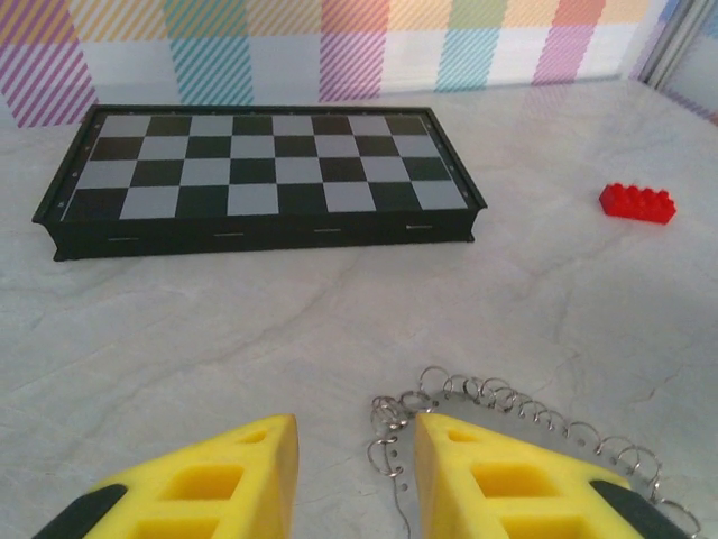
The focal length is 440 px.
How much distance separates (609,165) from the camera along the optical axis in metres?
0.529

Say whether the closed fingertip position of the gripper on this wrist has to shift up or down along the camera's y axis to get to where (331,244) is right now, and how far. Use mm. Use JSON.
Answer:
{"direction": "up", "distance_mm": 58}

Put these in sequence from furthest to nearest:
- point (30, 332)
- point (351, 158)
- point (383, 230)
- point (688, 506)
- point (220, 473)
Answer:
point (351, 158)
point (383, 230)
point (30, 332)
point (688, 506)
point (220, 473)

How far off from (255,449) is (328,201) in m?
0.305

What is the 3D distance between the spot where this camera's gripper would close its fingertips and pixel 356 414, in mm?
198

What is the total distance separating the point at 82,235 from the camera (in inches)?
13.12

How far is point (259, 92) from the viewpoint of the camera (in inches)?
21.92

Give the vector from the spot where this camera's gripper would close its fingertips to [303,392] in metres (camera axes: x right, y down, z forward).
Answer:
(-0.033, 0.045, 0.197)

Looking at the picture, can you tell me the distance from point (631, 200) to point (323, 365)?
14.35 inches

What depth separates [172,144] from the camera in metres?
0.405

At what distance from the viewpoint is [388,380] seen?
0.991ft

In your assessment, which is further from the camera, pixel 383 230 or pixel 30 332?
pixel 383 230

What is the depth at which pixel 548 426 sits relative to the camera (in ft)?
0.945

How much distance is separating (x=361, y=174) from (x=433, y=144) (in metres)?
0.098

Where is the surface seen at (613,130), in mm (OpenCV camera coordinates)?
(355, -191, 595)

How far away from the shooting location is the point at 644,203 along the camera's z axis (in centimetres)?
44.7

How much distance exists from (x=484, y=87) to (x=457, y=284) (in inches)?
16.99

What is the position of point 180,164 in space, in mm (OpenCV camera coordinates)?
(-151, -93, 385)

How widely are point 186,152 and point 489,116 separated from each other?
1.307ft

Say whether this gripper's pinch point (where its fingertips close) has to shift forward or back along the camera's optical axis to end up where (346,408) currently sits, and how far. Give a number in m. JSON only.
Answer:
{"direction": "forward", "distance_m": 0.192}

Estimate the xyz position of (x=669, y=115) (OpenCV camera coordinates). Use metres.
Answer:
(0.470, -0.231, 0.647)

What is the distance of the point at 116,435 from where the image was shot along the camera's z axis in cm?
26.0

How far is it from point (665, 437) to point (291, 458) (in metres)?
0.310

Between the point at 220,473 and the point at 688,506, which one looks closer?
the point at 220,473

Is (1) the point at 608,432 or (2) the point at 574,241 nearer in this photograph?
(1) the point at 608,432

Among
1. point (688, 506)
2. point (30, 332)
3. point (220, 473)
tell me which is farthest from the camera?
point (30, 332)

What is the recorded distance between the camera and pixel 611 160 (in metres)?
0.538
